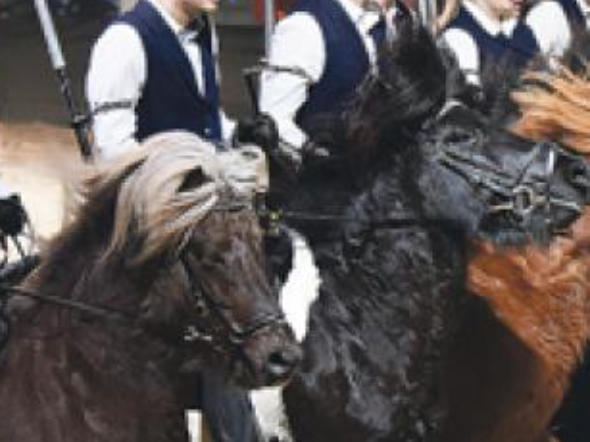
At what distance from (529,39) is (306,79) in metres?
1.52

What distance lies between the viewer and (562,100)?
6374 mm

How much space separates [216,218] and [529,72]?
1634 millimetres

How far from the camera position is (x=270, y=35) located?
289 inches

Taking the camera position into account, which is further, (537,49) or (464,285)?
(537,49)

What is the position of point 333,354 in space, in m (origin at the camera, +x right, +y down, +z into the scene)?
(0.09, 0.32, 5.89)

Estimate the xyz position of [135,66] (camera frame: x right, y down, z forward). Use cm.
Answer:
(-40, -39, 627)

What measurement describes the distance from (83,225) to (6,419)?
0.44 meters

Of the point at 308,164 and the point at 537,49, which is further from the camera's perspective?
the point at 537,49

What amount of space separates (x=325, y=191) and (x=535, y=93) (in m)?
0.66

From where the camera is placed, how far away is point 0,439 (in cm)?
527

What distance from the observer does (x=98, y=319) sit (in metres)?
5.25

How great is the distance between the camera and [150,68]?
6292mm

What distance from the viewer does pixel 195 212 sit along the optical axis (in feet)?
16.8

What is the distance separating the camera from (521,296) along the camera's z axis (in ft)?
20.6

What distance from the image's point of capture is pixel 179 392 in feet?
17.3

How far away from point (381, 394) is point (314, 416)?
6.6 inches

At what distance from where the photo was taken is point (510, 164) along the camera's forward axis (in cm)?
613

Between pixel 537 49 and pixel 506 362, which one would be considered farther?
pixel 537 49

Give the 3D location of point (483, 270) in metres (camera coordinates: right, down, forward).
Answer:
(0.48, 0.13, 6.28)

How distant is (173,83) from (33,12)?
43.9 feet
